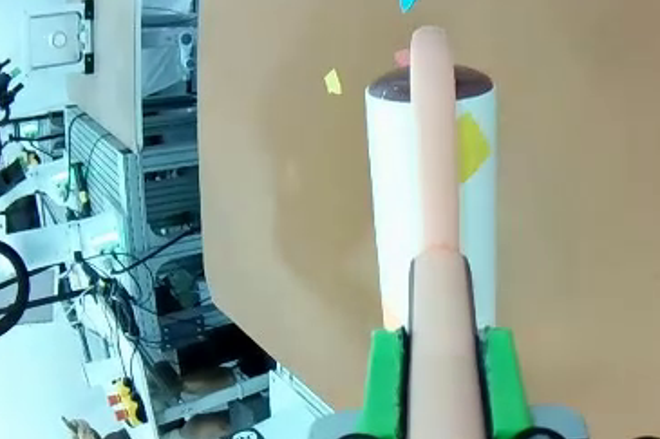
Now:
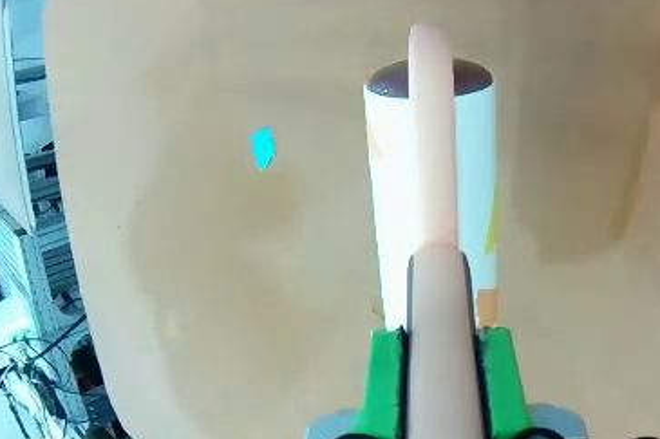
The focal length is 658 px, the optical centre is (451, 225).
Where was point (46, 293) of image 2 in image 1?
[141, 212]
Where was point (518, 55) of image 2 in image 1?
out of view
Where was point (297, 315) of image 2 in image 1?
hidden
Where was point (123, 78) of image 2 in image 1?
out of view
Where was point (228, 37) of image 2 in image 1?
out of view
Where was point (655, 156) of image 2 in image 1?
out of view
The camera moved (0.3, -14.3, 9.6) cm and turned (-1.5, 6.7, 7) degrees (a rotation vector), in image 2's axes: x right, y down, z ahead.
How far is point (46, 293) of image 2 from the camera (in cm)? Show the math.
Same point in image 1: (141, 212)
Lens distortion: too large to triangulate
Depth: about 152.6 cm
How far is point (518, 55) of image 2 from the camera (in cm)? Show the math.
Same point in image 1: out of view, so can't triangulate
Depth: about 27.4 cm
